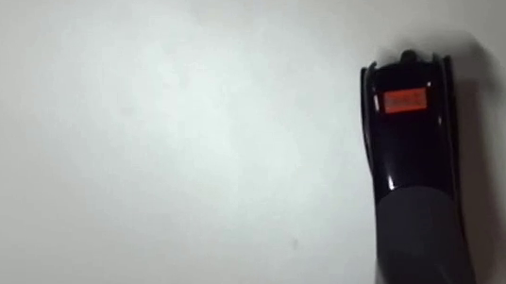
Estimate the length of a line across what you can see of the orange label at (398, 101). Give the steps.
Physical span ≈ 1.7 cm
Opposite edges: (381, 103), (428, 98)
Span in pixels = √((428 − 381)² + (103 − 98)²) = 47 px
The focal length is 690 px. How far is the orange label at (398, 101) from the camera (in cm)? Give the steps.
Distance from the camera = focal length × physical span / span in pixels = 690 × 1.7 / 47 = 25.0 cm
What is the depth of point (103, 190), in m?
0.34
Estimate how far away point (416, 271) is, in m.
0.16
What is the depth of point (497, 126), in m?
0.29
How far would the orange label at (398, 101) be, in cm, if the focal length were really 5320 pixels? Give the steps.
Distance from the camera = focal length × physical span / span in pixels = 5320 × 1.7 / 47 = 192.4 cm
